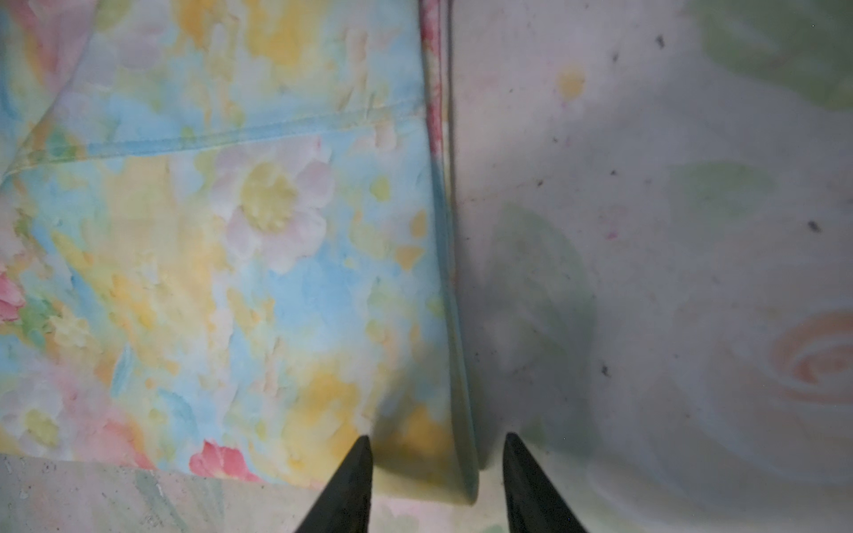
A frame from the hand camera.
1. Is the cloth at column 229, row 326 positioned less than 5 cm from the arm's fingertips? (yes/no)
no
